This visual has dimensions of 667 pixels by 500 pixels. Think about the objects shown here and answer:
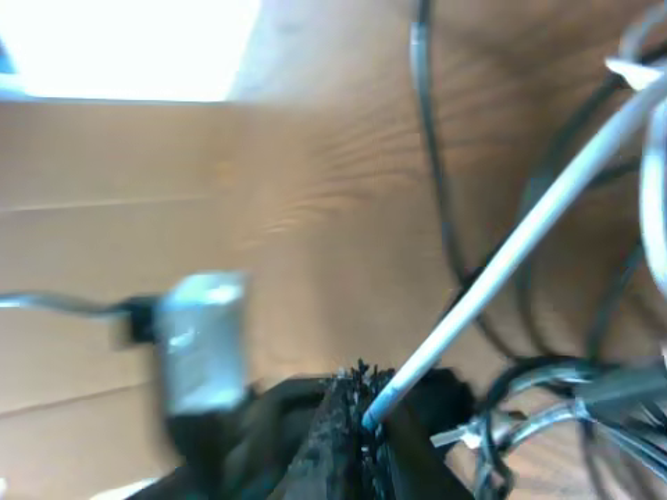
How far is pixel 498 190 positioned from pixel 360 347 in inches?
9.64

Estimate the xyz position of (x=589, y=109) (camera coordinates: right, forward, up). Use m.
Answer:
(0.114, 0.195, 0.063)

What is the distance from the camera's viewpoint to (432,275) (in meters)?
0.322

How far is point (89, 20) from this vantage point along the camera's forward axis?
69.1cm

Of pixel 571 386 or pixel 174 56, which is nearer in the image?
pixel 571 386

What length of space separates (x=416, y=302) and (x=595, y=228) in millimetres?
164

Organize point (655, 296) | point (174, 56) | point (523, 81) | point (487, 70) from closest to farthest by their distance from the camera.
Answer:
point (655, 296) < point (523, 81) < point (487, 70) < point (174, 56)

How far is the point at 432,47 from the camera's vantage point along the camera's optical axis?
294mm

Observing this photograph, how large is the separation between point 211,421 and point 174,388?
0.024 metres

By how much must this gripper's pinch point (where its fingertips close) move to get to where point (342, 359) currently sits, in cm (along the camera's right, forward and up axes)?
(0.7, 40.0, -8.5)

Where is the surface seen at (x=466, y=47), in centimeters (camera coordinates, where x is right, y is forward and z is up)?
(7.9, 26.4, 12.0)

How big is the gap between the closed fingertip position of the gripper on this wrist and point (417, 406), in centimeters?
9.5

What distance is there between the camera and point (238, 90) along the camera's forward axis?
2.757 ft

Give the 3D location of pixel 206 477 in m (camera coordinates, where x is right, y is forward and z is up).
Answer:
(-0.047, 0.170, -0.085)

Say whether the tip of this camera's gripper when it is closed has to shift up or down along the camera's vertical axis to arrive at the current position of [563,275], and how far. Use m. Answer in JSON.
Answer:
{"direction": "up", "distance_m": 0.022}

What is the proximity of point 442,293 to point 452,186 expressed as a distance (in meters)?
0.075

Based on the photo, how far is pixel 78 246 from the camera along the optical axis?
91.4 centimetres

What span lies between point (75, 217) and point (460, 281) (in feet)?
2.843

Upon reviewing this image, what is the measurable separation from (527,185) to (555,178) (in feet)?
0.060

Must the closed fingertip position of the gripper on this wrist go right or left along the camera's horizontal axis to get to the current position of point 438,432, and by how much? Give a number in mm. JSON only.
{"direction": "right", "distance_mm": 39}

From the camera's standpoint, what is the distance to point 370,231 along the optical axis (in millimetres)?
404

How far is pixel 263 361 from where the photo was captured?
0.879 meters

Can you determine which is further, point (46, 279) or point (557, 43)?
point (46, 279)

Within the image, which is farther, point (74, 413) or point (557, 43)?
point (74, 413)

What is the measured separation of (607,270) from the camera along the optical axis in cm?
19.5

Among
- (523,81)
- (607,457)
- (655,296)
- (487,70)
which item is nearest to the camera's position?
(655,296)

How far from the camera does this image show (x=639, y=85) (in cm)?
17.2
